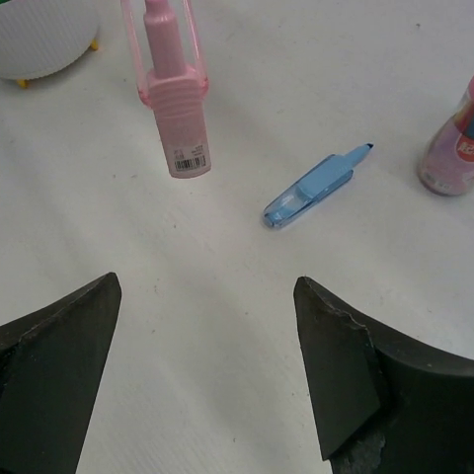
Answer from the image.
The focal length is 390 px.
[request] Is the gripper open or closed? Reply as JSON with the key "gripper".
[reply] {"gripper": "open"}
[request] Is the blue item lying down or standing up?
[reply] The blue item is lying down on its side.
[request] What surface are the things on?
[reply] They are on a plain white or light grey surface.
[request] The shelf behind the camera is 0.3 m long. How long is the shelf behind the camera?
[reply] 0.3 m
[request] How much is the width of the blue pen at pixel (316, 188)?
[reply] Approx. 2.6 centimeters.
